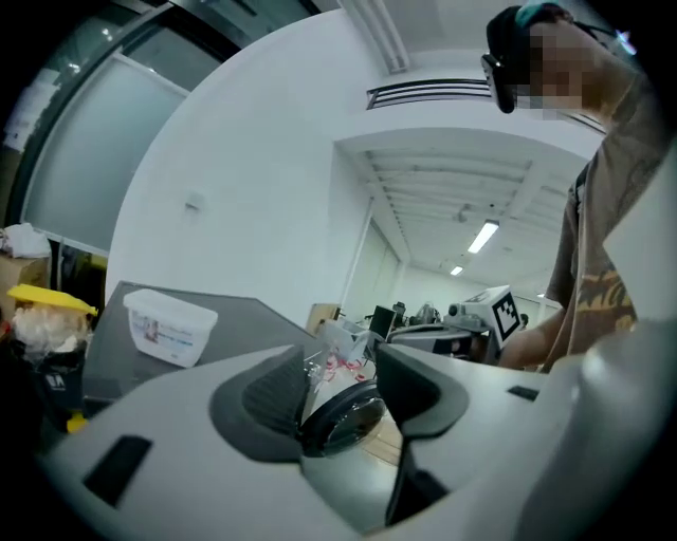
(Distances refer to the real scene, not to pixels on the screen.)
| line length the spot at (390, 274) to the spot at (282, 206) | 4.16 meters. |
| foreground pick, the spot at (282, 206) vs the spot at (390, 274) | The spot at (282, 206). |
| camera depth of the spot at (471, 217) | 2.02 meters. |
| spatial distance the spot at (477, 182) to the spot at (468, 230) | 1.33 meters. |
| distance camera to the spot at (270, 295) | 1.26 meters. |
| the spot at (328, 156)-the spot at (468, 230) closer to camera | The spot at (328, 156). |
| the spot at (477, 182) distance to camera | 1.36 meters. |
